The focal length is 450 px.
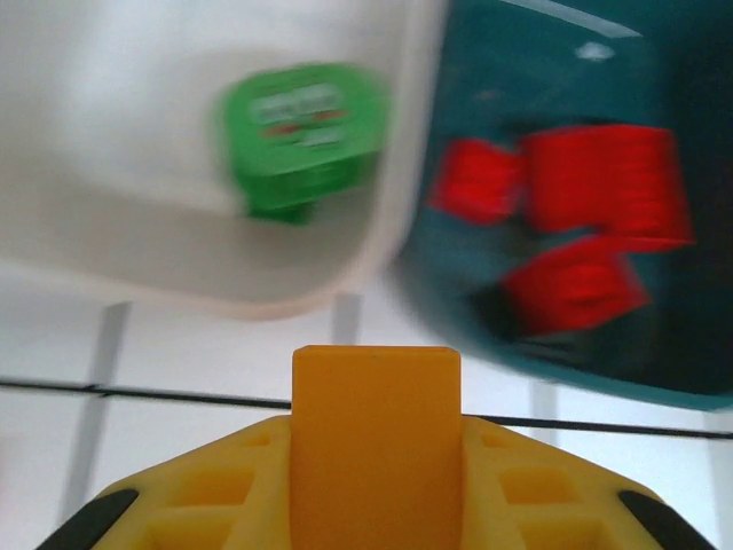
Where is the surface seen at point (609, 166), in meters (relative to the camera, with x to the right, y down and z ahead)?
(0.125, -0.056, 0.229)

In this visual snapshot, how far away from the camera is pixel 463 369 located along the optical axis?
0.703ft

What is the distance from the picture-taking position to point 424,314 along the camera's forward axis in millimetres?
214

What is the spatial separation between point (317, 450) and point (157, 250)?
0.15 meters

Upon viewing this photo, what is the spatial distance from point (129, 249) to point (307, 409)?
0.514 ft

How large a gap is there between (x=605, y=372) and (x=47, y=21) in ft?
1.04

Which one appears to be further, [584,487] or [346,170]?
[346,170]

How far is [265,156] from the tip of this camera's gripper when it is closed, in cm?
10.1

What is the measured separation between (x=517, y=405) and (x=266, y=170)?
0.16 metres

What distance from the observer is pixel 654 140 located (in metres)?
0.24

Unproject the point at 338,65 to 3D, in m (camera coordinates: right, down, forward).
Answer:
(-0.009, -0.077, 0.164)

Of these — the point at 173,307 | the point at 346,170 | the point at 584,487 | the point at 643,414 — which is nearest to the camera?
the point at 584,487

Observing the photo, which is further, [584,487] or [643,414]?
[643,414]

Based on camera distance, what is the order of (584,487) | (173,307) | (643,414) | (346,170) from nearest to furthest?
1. (584,487)
2. (346,170)
3. (173,307)
4. (643,414)

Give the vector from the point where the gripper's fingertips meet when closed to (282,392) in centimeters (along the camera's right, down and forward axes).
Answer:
(-3.7, 1.6, 10.3)

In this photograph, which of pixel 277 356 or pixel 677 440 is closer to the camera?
pixel 277 356

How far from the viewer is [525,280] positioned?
0.665 ft

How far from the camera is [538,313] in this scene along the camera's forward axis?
0.658 ft

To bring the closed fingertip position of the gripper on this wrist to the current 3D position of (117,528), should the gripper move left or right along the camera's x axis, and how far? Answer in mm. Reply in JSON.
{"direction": "left", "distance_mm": 32}

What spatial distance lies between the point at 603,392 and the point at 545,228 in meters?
0.10

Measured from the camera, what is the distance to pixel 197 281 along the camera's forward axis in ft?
0.66

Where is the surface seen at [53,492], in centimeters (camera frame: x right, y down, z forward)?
(-12.0, 8.3, 17.3)

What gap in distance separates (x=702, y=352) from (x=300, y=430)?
0.20 metres

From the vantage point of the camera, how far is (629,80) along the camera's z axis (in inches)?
10.77

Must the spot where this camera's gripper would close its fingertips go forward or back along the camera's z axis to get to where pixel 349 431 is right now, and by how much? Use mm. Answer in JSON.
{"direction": "back", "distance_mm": 18}

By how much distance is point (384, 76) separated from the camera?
9.44 inches

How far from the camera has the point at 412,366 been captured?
77 millimetres
